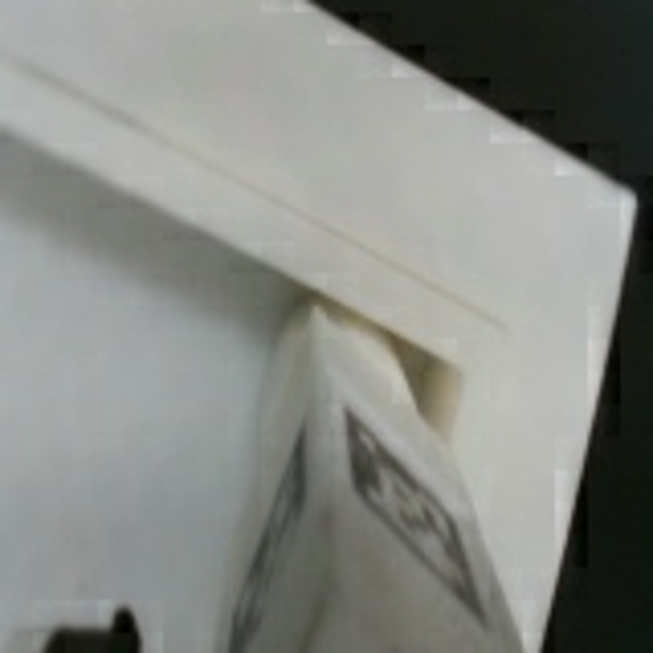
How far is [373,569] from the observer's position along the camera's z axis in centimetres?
6.5

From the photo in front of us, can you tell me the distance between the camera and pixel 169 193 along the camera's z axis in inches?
4.47

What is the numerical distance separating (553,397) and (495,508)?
1.6cm

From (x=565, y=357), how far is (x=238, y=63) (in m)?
0.068

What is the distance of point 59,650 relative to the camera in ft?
0.252

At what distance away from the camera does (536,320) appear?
121 mm

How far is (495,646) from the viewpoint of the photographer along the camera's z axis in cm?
7.5

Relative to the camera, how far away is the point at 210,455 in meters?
0.146

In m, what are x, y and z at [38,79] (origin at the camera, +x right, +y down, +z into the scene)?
(-0.047, -0.023, 0.110)

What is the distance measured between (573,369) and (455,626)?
0.064 meters

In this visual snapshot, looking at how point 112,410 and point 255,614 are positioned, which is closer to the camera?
point 255,614

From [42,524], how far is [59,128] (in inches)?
2.28

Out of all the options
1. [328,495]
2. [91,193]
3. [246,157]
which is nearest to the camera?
[328,495]

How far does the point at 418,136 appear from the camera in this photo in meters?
0.115

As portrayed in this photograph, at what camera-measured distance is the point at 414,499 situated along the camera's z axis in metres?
0.088

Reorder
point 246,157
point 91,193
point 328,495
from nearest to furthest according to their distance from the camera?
point 328,495, point 246,157, point 91,193

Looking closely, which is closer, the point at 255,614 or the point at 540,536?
the point at 255,614

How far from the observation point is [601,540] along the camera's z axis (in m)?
0.158

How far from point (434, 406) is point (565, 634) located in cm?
6.4

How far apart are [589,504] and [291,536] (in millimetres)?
107

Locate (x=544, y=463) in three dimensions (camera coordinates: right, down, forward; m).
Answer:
(0.043, 0.015, 0.125)

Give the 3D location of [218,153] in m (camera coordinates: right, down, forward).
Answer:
(-0.019, -0.017, 0.114)

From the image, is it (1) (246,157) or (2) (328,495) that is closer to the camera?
(2) (328,495)
